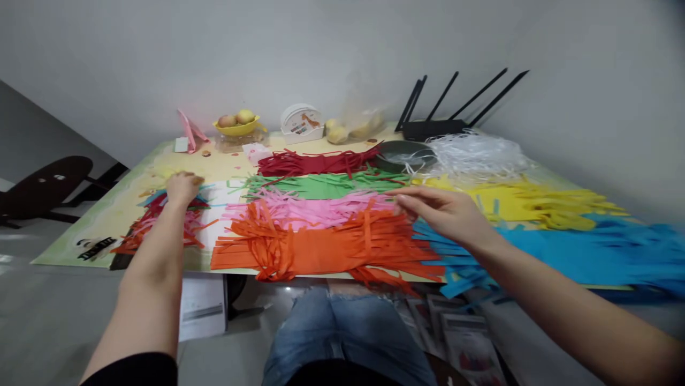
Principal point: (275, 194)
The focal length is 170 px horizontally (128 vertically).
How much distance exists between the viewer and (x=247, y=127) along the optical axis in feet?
2.25

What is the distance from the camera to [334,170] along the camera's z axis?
22.50 inches

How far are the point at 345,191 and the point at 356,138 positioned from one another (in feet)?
1.09

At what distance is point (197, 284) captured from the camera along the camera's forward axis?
0.64 m

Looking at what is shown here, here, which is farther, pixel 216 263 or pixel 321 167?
pixel 321 167

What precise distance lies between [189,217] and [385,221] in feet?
1.70

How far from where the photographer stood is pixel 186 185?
451 millimetres

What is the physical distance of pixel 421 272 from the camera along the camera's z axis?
0.34 m

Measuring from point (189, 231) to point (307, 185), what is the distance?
1.273 ft

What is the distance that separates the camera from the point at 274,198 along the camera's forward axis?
0.48 meters

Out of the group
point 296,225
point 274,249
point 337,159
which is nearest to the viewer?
point 274,249

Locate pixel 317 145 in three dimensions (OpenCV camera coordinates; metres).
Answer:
(0.177, -0.271, 0.715)

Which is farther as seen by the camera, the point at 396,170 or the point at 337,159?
the point at 337,159

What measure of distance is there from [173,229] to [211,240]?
0.14 metres

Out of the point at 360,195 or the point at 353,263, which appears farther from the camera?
the point at 360,195

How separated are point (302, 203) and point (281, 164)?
222mm

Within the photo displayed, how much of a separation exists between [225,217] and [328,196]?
0.31m

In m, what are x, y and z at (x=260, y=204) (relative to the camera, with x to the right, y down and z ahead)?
(-0.039, 0.036, 0.462)

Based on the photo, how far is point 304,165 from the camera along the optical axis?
61.5 centimetres

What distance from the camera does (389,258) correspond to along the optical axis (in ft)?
1.14

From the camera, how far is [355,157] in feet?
1.94

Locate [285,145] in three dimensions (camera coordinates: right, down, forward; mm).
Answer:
(45, -281, 743)

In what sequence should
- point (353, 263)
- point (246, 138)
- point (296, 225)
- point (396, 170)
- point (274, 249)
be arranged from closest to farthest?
1. point (353, 263)
2. point (274, 249)
3. point (296, 225)
4. point (396, 170)
5. point (246, 138)
